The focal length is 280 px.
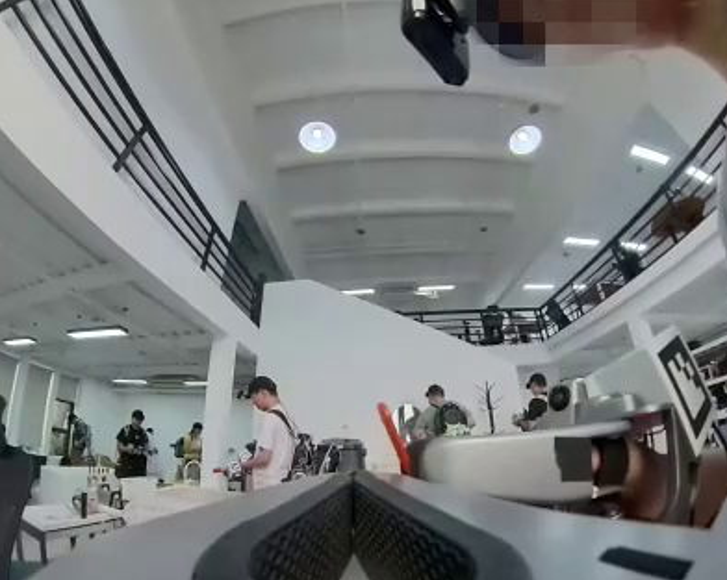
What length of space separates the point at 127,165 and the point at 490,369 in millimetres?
4811

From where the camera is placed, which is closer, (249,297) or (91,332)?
(91,332)

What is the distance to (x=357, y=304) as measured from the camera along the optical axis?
443.2 centimetres

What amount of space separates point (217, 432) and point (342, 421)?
1581 millimetres

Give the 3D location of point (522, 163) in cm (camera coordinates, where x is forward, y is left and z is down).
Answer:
(527.1, -321.3, -267.9)

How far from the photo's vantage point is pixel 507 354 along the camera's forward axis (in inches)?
199.50

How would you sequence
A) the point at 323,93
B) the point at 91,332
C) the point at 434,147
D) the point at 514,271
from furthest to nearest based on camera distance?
the point at 514,271
the point at 434,147
the point at 323,93
the point at 91,332

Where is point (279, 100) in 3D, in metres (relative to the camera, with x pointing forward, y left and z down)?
(4.136, 1.307, -3.116)

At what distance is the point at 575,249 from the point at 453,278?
3537 mm

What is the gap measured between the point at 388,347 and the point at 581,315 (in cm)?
377.6

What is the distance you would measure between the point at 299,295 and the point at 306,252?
263.2 centimetres

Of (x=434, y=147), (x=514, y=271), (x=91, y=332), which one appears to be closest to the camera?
(x=91, y=332)

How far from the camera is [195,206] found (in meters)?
3.115

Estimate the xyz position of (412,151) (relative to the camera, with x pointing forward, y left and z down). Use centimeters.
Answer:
(512.7, -91.9, -263.4)

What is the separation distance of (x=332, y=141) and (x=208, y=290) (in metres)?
2.770

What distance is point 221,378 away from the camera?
2.930m

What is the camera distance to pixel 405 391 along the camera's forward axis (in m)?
3.615

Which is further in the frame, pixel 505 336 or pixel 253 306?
pixel 505 336

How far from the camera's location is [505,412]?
3382mm

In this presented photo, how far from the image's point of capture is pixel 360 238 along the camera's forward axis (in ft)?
22.180

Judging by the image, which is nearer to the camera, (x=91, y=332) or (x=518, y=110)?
(x=91, y=332)

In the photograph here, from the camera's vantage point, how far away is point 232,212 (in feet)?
14.148

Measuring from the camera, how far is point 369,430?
3.311 meters
